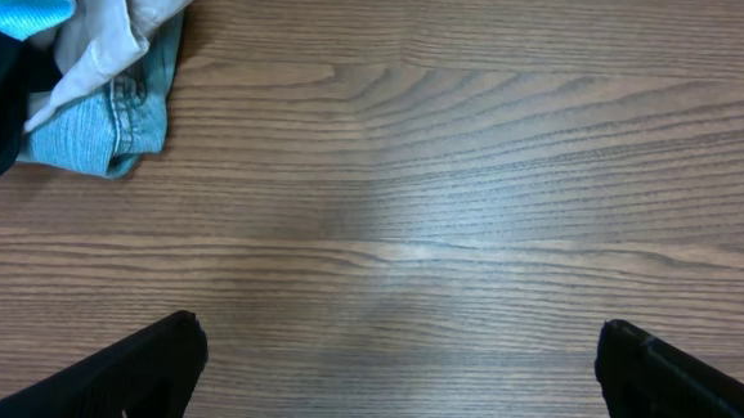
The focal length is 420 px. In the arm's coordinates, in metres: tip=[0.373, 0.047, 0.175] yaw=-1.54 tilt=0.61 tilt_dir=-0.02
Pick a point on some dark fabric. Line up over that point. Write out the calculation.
Dark fabric: at (9, 72)
Where the gripper would land: (388, 280)
Offset right in the image ≈ -0.197 m
Offset up in the image ≈ 0.108 m
Image right, in the arm's axes = (cos(yaw), sin(yaw)) = (cos(-1.54), sin(-1.54)) = (0.031, -1.000)
Image up, in the arm's axes = (-sin(yaw), cos(yaw)) = (1.000, 0.031)
Move = offset right × image right + offset up × image up = -0.197 × (0.031, -1.000) + 0.108 × (1.000, 0.031) = (0.102, 0.200) m
Target = tip + move = (0.373, 0.047) + (0.102, 0.200) = (0.475, 0.247) m
Length of the move = √(0.102² + 0.200²) = 0.225 m
Already lined up (within 0.02 m)? 0.225 ≥ 0.02, so no
